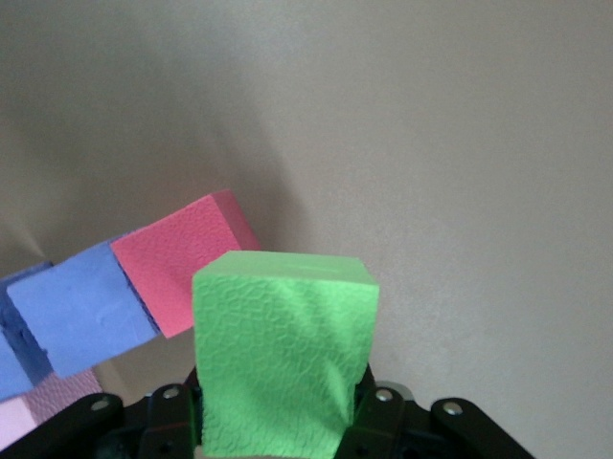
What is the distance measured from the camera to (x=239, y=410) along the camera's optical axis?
12.1 centimetres

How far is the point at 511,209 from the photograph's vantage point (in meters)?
0.25

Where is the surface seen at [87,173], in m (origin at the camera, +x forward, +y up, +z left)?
(0.240, 0.039, 0.144)

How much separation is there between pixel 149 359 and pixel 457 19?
0.31m

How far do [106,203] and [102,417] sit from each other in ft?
0.58

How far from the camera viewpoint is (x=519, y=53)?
23.6 cm

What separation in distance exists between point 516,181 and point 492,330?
0.11 meters

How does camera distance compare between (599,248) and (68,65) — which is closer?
(68,65)

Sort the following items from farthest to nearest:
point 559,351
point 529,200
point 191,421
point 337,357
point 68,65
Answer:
1. point 559,351
2. point 529,200
3. point 68,65
4. point 337,357
5. point 191,421

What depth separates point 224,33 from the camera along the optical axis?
9.00 inches

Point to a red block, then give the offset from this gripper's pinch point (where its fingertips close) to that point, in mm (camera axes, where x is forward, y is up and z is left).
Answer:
(182,273), offset (29, 42, 56)

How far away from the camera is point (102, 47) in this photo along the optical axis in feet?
0.74

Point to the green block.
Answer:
(283,354)

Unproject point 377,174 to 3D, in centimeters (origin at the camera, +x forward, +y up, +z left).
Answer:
(24.6, 3.9, -4.5)

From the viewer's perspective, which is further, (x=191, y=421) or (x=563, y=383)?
(x=563, y=383)

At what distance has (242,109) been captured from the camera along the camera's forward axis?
236 mm

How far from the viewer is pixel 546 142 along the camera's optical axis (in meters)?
0.25

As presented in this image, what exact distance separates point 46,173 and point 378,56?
0.23m

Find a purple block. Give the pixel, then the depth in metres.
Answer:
(82, 319), 0.195 metres

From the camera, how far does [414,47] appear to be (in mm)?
233
